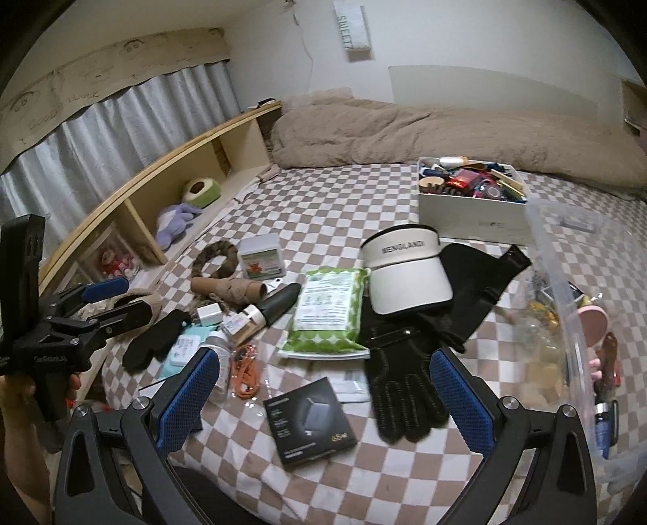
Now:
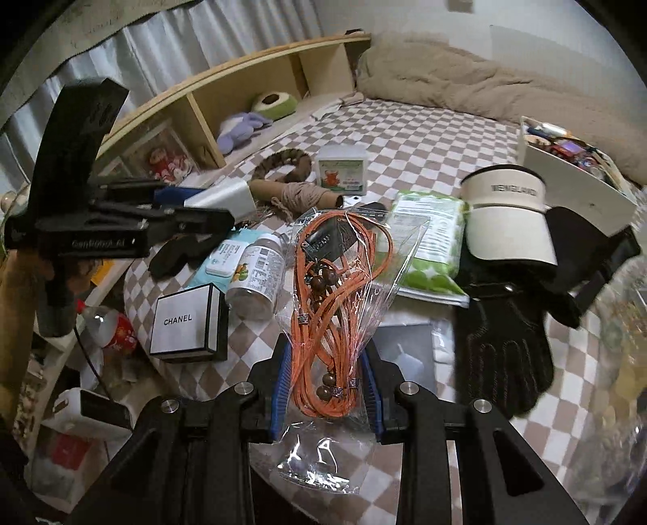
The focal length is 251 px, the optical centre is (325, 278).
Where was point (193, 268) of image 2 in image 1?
[160, 361]
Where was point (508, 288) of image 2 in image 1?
[407, 331]
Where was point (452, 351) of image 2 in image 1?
[367, 392]
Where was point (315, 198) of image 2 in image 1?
[243, 291]
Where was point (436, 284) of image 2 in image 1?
[340, 346]
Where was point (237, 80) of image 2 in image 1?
[166, 171]
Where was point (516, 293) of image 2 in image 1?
[413, 334]
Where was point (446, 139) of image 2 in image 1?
[353, 199]
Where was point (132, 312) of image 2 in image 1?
[116, 402]
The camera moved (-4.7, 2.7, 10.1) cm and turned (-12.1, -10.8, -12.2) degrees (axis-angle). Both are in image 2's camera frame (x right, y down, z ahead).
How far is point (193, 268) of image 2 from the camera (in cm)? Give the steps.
Same point in image 1: (160, 361)
Lens distortion: too large to triangulate
Depth by eye ≈ 40.6 cm
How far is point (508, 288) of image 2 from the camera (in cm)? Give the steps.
Same point in image 1: (407, 331)
Lens distortion: too large to triangulate
Depth by eye ≈ 25.0 cm
